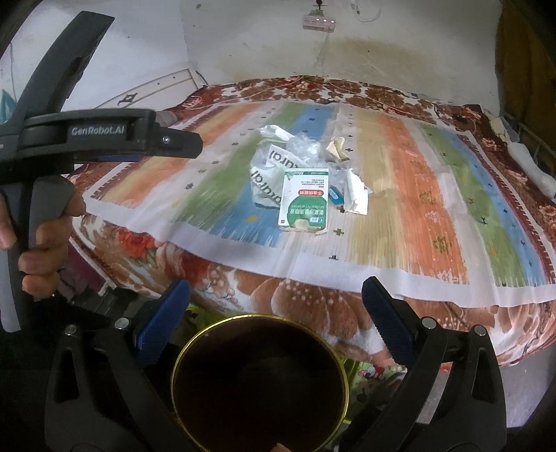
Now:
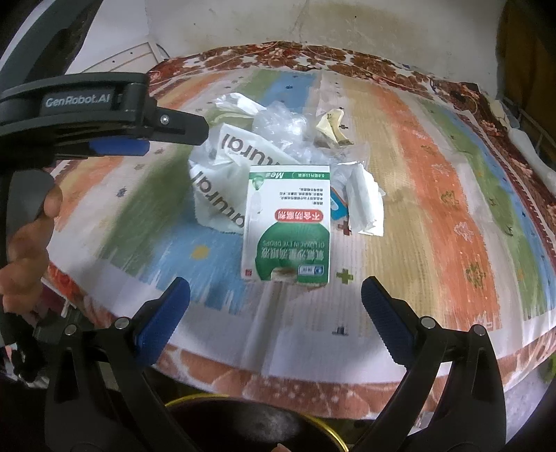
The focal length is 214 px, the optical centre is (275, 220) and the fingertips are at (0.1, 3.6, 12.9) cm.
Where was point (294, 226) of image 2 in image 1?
[308, 198]
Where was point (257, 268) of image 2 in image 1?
[287, 219]
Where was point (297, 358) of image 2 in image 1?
[308, 270]
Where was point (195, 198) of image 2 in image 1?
[251, 186]
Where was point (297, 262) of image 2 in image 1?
[309, 215]
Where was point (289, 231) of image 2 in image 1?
[305, 200]
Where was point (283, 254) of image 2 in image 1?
[302, 211]
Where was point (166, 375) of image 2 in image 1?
[218, 296]
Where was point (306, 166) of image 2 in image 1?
[315, 168]
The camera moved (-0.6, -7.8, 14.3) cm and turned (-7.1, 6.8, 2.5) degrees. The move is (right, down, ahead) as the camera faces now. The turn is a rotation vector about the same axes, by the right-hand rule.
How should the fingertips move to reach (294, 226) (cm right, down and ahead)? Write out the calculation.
Same point in image 1: (308, 198)
Lens distortion: small
With the camera's turn undone = (308, 198) rotated by (7.1, -6.8, -2.5) degrees = (281, 170)
Parallax in y = 170 - 226 = -56 px
Pixels from centre = 170 - 220 = -50 px
Depth = (focal length * move down - pixels from centre * move ahead) / parallax = (214 * (-7.8) - (-50) * 14.3) / (-56) = (-1669.2 - (-715)) / (-56) = -954.2 / (-56) = 17.0 cm
Right of the camera = (x - centre x) * depth / focal length = (294 - 275) * 17.0 / 214 = 1.5 cm
Down from the camera = (y - centre y) * depth / focal length = (226 - 220) * 17.0 / 214 = 0.5 cm
Offset = (right, down, depth) - fingertips = (1.5, 0.5, 17.0) - (0.1, 3.6, 12.9) = (1.4, -3.1, 4.1) cm
Would the fingertips close on that exact spot? no
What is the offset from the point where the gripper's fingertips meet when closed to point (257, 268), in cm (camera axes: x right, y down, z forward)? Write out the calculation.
Same point in image 1: (287, 219)
Lens distortion: small
With the camera's turn undone = (287, 219) rotated by (7.1, -6.8, -2.5) degrees = (261, 192)
Parallax in y = 192 - 268 = -76 px
Pixels from centre = 192 - 220 = -28 px
Depth = (focal length * move down - pixels from centre * move ahead) / parallax = (214 * (-7.8) - (-28) * 14.3) / (-76) = (-1669.2 - (-400.4)) / (-76) = -1268.8 / (-76) = 16.7 cm
Right of the camera = (x - centre x) * depth / focal length = (257 - 275) * 16.7 / 214 = -1.4 cm
Down from the camera = (y - centre y) * depth / focal length = (268 - 220) * 16.7 / 214 = 3.7 cm
Offset = (right, down, depth) - fingertips = (-1.4, 3.7, 16.7) - (0.1, 3.6, 12.9) = (-1.5, 0.1, 3.8) cm
Would the fingertips close on that exact spot? no
